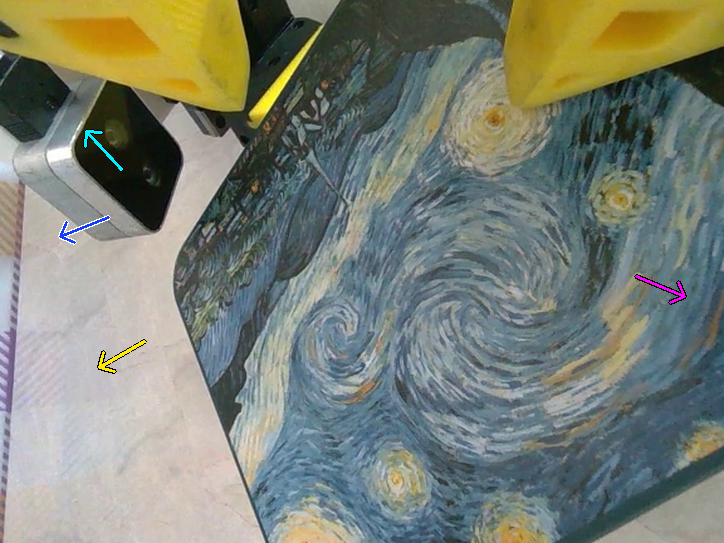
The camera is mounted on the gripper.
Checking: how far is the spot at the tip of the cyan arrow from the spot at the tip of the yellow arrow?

285 millimeters

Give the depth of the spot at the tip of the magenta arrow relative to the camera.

72 millimeters

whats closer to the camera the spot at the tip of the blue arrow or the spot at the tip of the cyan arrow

the spot at the tip of the cyan arrow

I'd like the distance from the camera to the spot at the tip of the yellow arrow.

379 millimeters

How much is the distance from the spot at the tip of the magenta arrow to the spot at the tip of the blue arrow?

505 millimeters

